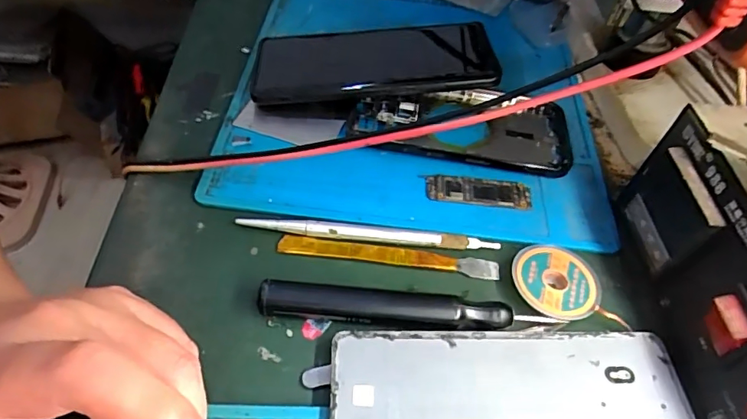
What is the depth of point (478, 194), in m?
0.30
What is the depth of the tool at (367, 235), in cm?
27.2
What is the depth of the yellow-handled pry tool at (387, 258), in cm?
26.8
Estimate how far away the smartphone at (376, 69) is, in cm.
34.2
